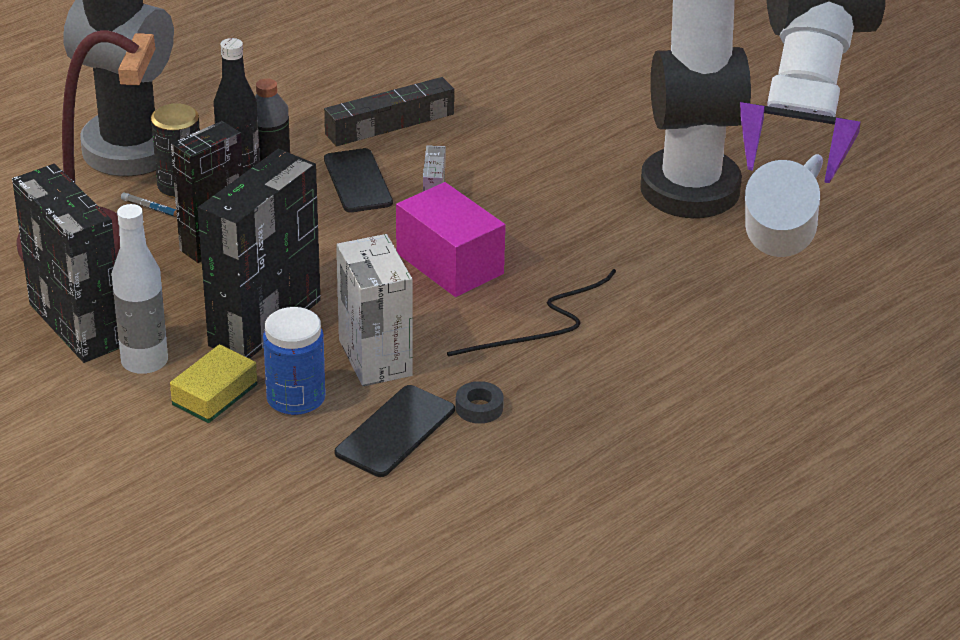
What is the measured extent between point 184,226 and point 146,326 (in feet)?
0.835

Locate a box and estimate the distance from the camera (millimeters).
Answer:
(202,176), 2813 millimeters

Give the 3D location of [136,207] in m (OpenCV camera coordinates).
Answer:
(-0.419, -0.137, 2.587)

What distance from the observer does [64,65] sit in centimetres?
328.7

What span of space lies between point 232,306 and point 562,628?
0.625 metres

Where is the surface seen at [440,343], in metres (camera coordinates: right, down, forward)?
(-0.051, 0.031, 2.759)

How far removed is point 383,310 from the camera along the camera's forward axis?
262.3cm

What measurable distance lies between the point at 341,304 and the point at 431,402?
177 mm

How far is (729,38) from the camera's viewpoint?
2.887 metres

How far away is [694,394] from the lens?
268.7cm

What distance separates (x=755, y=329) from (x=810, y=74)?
43.0cm

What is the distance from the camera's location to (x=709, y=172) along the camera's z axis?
117.48 inches

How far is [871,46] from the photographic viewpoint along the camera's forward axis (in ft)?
11.093

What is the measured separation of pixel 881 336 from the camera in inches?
109.80

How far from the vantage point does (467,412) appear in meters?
2.629

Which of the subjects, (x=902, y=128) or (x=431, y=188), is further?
(x=902, y=128)

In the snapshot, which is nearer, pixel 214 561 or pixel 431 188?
pixel 214 561

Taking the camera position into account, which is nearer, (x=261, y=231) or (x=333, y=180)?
(x=261, y=231)
